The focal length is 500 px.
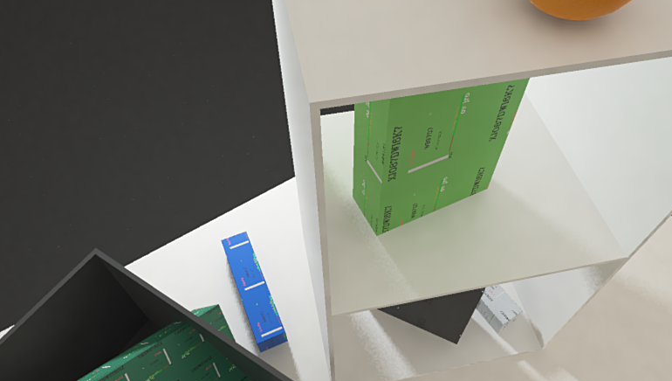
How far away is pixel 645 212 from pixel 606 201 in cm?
6.0

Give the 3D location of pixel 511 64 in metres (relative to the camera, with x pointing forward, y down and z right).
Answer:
(0.282, -0.072, 0.101)

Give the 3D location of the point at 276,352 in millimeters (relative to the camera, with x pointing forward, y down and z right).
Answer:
(780, 254, -94)

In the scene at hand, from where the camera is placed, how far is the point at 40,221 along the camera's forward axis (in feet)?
5.72

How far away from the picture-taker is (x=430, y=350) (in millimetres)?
772

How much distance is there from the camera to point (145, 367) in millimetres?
567

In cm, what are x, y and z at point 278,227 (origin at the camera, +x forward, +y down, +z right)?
(91.8, 6.9, -10.6)

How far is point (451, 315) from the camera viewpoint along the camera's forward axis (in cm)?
71.1

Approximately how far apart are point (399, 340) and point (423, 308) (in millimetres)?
83

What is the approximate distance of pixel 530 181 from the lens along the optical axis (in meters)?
0.60

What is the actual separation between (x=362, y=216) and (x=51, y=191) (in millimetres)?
1643

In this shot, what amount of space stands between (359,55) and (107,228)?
1.66 metres

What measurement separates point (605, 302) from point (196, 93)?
177.6cm

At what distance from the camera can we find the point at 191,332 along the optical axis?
0.62 meters

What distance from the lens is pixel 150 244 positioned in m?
1.68

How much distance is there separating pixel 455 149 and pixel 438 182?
4.8 cm

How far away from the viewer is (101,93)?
2130mm

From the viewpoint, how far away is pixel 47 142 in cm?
196.8
